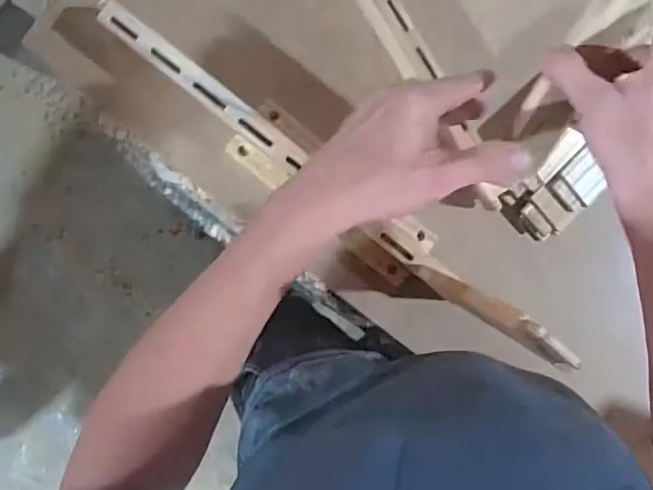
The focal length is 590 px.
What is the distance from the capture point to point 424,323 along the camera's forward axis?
55.7cm

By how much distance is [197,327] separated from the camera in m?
0.328

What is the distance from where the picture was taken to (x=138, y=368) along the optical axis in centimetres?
32.4

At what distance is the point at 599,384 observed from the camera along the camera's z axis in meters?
0.571

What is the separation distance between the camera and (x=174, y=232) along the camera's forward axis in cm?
132.2

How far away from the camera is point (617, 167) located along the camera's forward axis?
1.113 ft
